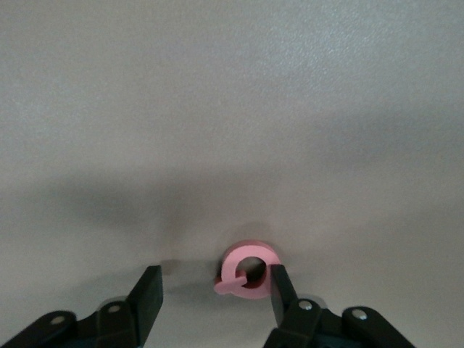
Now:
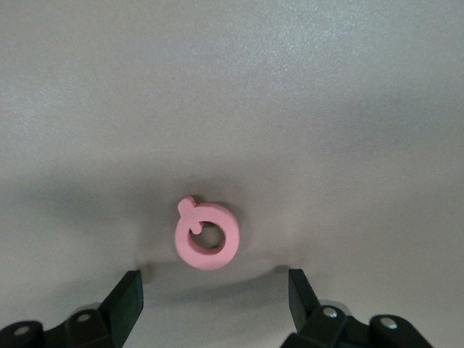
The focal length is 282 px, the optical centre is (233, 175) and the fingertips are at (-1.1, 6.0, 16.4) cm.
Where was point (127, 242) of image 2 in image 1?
[148, 239]
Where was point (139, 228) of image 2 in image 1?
[159, 228]
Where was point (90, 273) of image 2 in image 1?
[113, 269]
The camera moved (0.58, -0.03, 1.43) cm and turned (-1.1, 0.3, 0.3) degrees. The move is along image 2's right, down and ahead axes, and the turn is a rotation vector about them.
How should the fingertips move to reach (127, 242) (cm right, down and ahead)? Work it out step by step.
Match in image 1: (148, 239)
Lens distortion: small
Without the rotation = (148, 239) rotated by (1.1, -0.3, -0.3) degrees = (147, 234)
Shift in x = 147 - 127 = 20 px
Pixels from centre = 147 - 233 = -86 px
Depth = (focal length * move right - pixels from centre * move ahead) / shift = (282 * 0.58 - (-86) * 1.43) / 20 = (163.56 - (-122.98)) / 20 = 286.54 / 20 = 14.3 cm
Right of the camera = (x - centre x) * depth / focal length = (127 - 233) * 14.3 / 282 = -5.4 cm
Down from the camera = (y - centre y) * depth / focal length = (242 - 175) * 14.3 / 282 = 3.4 cm
Offset = (right, down, depth) - fingertips = (-5.4, 3.4, 14.3) - (-1.1, 6.0, 16.4) = (-4.3, -2.6, -2.1) cm
Between the fingers? no
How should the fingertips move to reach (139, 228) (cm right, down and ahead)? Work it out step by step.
Match in image 1: (159, 228)
Lens distortion: small
Without the rotation = (159, 228) rotated by (1.1, -0.3, -0.3) degrees = (158, 223)
Shift in x = 158 - 139 = 19 px
Pixels from centre = 158 - 233 = -75 px
Depth = (focal length * move right - pixels from centre * move ahead) / shift = (282 * 0.58 - (-75) * 1.43) / 19 = (163.56 - (-107.25)) / 19 = 270.81 / 19 = 14.3 cm
Right of the camera = (x - centre x) * depth / focal length = (139 - 233) * 14.3 / 282 = -4.8 cm
Down from the camera = (y - centre y) * depth / focal length = (228 - 175) * 14.3 / 282 = 2.7 cm
Offset = (right, down, depth) - fingertips = (-4.8, 2.7, 14.3) - (-1.1, 6.0, 16.4) = (-3.7, -3.3, -2.1) cm
Between the fingers? no
